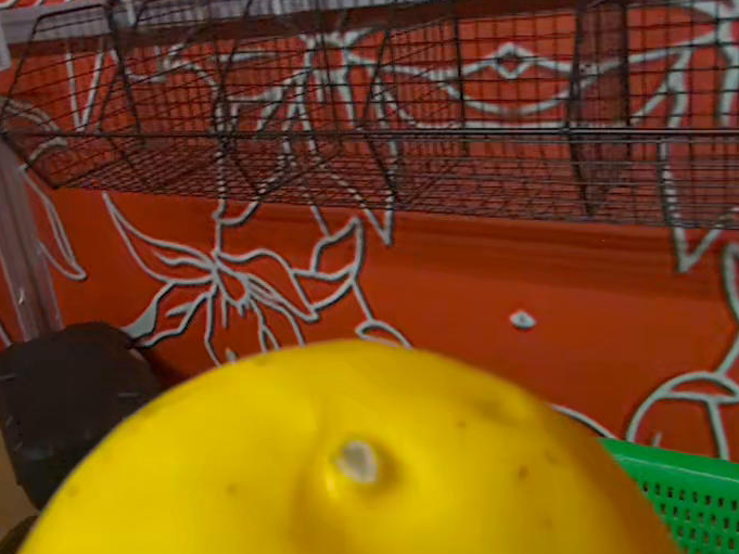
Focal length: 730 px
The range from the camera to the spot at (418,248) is 61.9 cm.
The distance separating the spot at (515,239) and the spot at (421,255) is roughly 8.7 cm.
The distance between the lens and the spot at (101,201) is 80.0 cm.
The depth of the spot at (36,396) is 71.0 cm.
